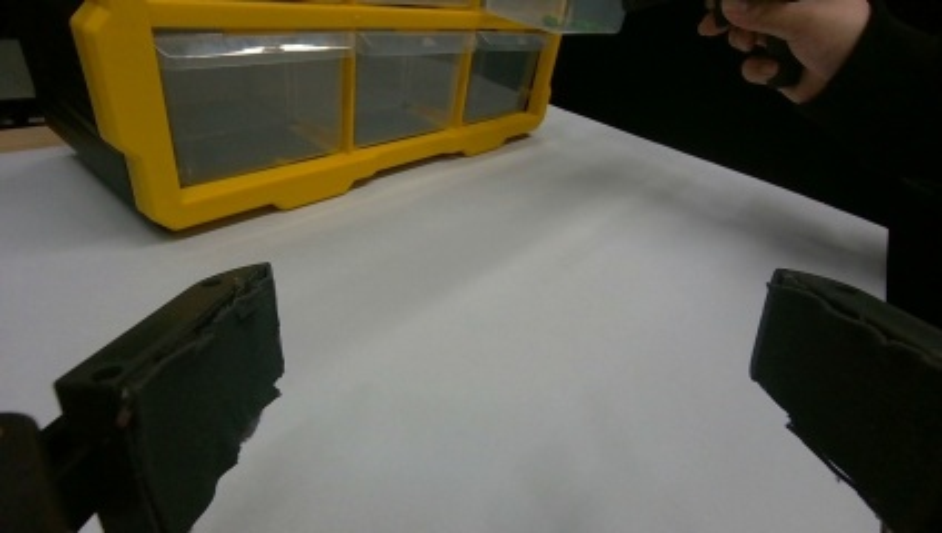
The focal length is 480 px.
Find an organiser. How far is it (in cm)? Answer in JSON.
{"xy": [112, 112], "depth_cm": 21.6}
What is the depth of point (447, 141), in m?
0.416
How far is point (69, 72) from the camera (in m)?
0.245
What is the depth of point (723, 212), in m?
0.439
